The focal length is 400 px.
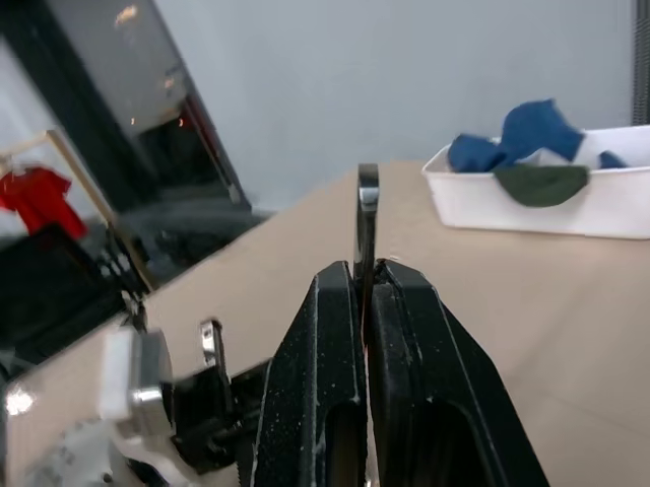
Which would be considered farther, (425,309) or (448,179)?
(448,179)

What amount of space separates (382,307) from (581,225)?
445 millimetres

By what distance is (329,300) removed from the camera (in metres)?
0.07

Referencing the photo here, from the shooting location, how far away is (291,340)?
68 millimetres

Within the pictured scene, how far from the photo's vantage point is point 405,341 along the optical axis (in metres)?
0.07

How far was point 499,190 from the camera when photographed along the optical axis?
0.46 m

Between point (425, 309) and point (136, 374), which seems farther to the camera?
point (136, 374)

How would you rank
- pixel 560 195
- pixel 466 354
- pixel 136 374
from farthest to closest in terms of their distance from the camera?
1. pixel 560 195
2. pixel 136 374
3. pixel 466 354

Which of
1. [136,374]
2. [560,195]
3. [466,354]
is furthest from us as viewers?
[560,195]

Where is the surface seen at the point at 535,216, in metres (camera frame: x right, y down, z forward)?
(0.244, -0.030, 0.450)

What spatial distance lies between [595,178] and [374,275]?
1.330 feet

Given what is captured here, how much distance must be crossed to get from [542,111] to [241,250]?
52.7cm

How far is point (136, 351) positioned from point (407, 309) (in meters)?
0.16

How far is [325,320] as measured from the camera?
0.07m

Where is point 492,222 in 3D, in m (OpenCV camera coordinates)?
(0.211, -0.025, 0.493)

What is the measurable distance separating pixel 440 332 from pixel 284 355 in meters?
0.03

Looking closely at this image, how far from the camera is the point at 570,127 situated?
460 mm

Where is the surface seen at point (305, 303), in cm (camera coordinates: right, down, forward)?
(-0.3, 1.2, 7.6)

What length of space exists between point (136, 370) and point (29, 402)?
50.8 centimetres

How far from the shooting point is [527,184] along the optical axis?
16.10 inches

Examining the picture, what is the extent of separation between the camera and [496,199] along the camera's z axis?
1.533 ft

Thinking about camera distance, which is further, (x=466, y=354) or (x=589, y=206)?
(x=589, y=206)

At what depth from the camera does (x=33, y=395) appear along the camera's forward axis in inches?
21.99
